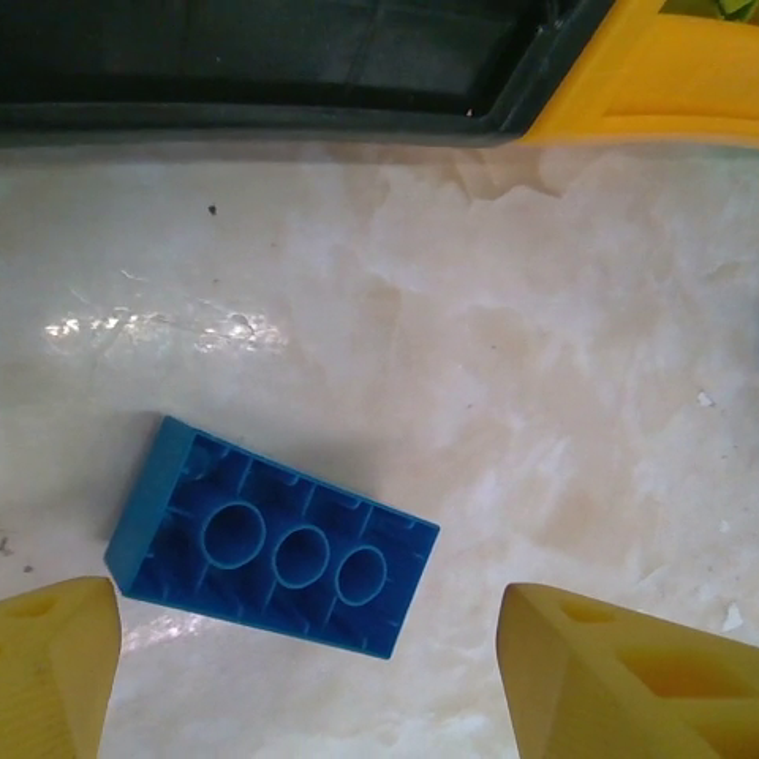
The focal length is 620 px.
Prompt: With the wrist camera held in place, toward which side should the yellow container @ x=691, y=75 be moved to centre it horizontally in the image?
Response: Left.

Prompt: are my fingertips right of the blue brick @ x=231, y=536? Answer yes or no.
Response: Yes.

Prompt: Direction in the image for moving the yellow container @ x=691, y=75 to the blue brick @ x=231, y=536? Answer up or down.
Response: Down.

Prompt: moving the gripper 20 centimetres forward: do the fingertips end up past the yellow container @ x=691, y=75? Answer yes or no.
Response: Yes.

